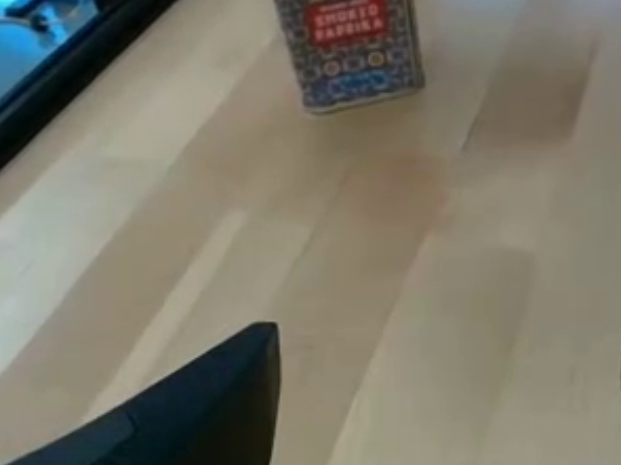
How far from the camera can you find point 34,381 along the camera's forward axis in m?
0.275

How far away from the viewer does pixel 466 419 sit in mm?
221

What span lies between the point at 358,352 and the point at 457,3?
251 mm

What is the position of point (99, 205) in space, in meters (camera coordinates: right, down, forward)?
(-0.102, -0.013, 0.343)

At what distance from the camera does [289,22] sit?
0.320m

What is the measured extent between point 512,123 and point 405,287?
0.109 m

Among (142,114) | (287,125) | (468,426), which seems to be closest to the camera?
(468,426)

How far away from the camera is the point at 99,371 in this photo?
0.271 meters

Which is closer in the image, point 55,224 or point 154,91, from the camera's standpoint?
point 55,224

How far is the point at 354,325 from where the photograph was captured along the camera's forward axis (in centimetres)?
25.7

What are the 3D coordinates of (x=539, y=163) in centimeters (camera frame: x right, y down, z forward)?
(10.2, -3.1, 29.5)

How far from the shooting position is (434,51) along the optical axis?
37.4 centimetres

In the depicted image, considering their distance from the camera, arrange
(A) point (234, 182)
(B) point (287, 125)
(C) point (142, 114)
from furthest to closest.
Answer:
(C) point (142, 114) > (B) point (287, 125) > (A) point (234, 182)

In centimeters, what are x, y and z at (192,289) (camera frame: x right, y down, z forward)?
(-4.8, 2.4, 29.0)

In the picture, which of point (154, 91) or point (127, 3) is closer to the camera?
point (154, 91)

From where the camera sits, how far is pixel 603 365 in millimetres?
222

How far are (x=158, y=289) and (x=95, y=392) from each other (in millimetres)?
51

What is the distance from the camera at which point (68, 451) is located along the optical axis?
67mm

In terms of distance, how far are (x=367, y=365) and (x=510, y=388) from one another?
5.1cm

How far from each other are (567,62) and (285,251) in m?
0.179

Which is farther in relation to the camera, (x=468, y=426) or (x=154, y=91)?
(x=154, y=91)

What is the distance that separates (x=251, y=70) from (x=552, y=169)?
0.623 feet

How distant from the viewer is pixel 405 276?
0.268 m
